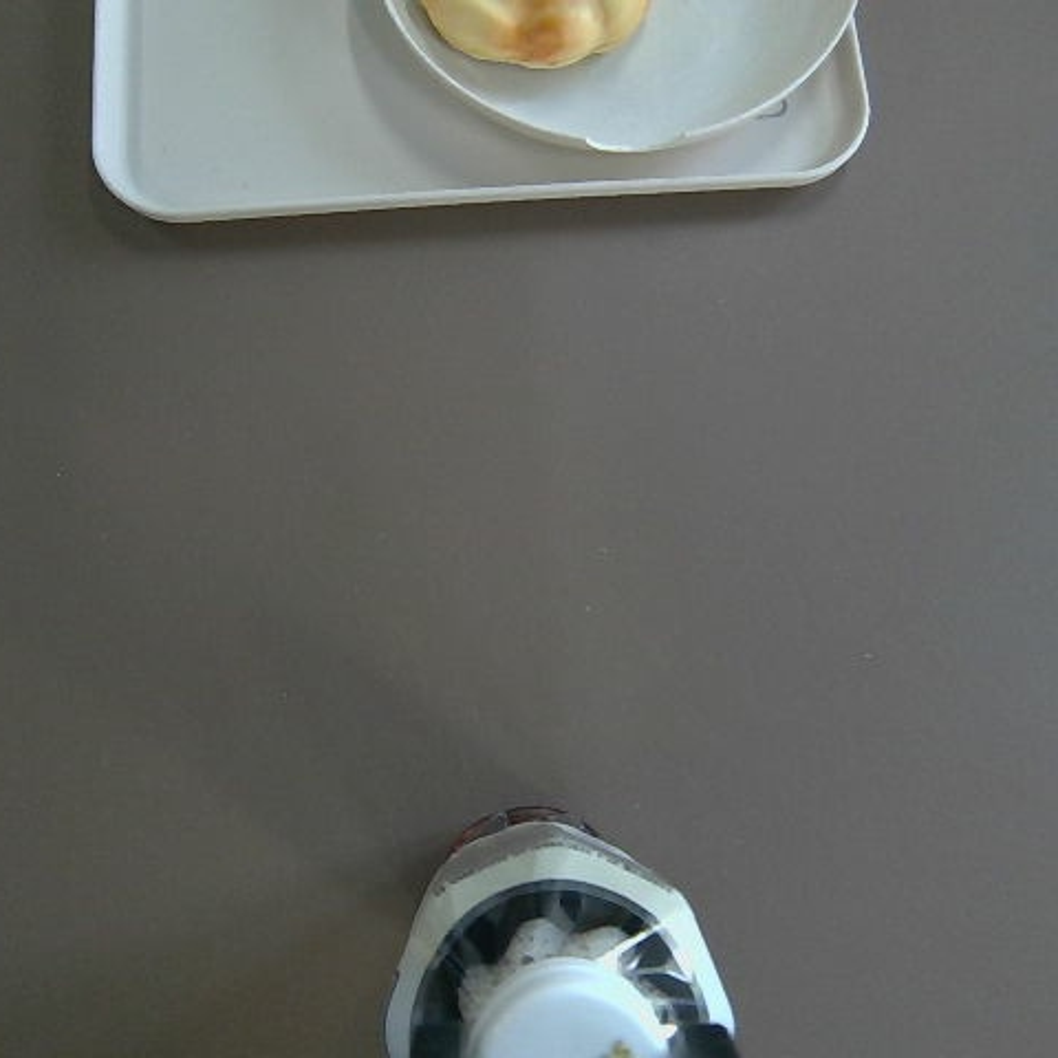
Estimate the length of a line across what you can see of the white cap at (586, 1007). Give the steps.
True size: about 2.9 cm
Endpoints: (483, 1007), (651, 1007)
Size in the image = 651 - 483 = 168 px
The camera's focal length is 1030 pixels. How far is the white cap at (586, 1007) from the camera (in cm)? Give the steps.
Distance = focal length * true size / size in the image = 1030 * 2.9 / 168 = 17.8 cm
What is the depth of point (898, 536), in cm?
37.6
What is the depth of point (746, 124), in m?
0.410
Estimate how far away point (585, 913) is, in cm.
19.9
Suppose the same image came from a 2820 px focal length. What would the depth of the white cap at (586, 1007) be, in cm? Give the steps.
Distance = focal length * true size / size in the image = 2820 * 2.9 / 168 = 48.7 cm
